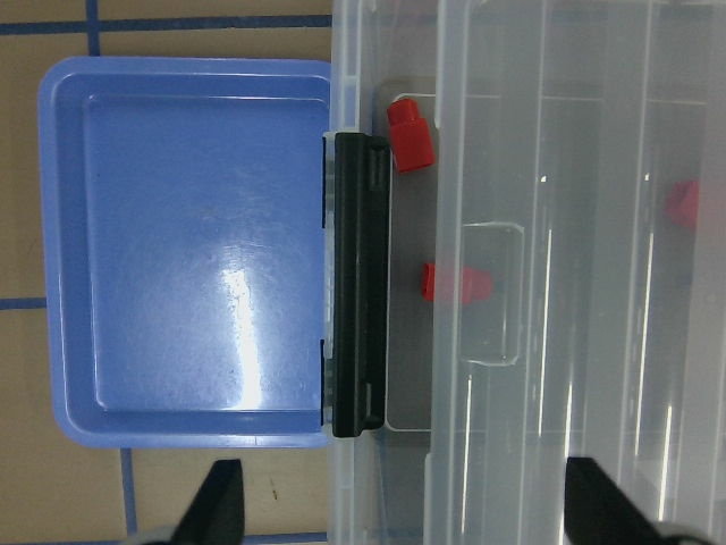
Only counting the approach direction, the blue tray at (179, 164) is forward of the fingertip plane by 31.8 centimetres.
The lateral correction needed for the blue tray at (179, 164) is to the left.
